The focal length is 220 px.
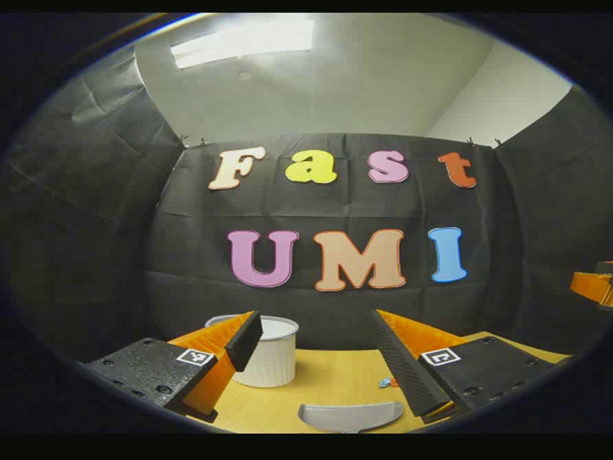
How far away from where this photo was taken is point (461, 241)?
622mm

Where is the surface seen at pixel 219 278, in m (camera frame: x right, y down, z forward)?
(-0.290, 0.184, 0.665)

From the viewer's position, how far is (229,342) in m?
0.105

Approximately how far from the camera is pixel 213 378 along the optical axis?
7.4 cm

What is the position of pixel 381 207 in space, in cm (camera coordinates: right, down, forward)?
(24.4, -8.4, 67.6)

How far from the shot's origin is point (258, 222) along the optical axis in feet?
2.301

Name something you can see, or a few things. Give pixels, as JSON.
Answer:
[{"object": "white ribbed garbage bin", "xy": [271, 354]}, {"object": "wooden desktop", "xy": [332, 378]}, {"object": "grey dustpan", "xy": [350, 416]}]

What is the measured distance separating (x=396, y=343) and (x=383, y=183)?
0.689 meters

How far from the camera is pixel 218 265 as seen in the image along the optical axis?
2.219 feet

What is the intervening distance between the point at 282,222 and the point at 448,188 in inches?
24.54

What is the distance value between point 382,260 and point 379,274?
0.162ft

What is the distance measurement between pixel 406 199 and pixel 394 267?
26.7 centimetres

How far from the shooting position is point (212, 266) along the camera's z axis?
67.6cm

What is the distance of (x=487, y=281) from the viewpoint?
57.7cm

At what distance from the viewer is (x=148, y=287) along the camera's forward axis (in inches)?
26.73
